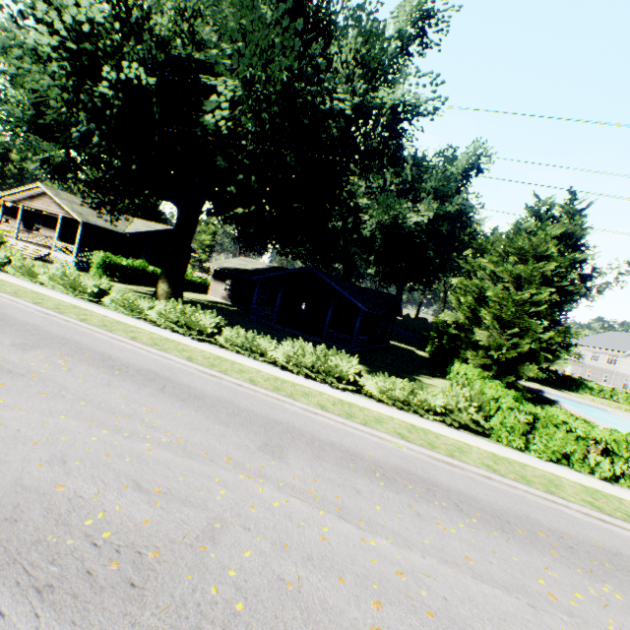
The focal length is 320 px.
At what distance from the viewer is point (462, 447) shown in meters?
10.4

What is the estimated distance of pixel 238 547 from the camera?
174 inches

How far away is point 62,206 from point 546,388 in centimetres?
5621

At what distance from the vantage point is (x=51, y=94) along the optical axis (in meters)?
13.8

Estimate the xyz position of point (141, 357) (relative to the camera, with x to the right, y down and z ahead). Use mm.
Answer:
(-6015, 1483, 10906)

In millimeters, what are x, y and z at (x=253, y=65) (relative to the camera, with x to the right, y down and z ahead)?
(-2261, -9172, 11578)

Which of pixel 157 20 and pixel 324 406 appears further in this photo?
pixel 157 20

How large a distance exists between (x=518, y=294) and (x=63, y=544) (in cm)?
2548

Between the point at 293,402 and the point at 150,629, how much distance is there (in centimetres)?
729

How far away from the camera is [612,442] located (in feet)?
35.6

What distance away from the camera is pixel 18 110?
18.0 metres

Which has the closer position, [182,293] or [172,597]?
[172,597]

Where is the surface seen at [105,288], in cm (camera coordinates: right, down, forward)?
(-1165, -145, 1755)

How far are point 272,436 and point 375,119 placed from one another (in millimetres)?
18923

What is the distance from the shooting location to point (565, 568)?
5.88 metres

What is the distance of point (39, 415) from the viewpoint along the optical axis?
6.11 m

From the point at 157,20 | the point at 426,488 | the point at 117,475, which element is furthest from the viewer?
the point at 157,20

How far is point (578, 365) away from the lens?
6309 centimetres

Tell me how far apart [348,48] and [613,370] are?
66.7 m

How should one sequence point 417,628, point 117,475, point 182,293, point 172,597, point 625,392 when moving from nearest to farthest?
point 172,597 < point 417,628 < point 117,475 < point 182,293 < point 625,392

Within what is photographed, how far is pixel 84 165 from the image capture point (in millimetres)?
20906

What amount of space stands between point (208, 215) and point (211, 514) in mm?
18695

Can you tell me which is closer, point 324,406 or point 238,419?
point 238,419
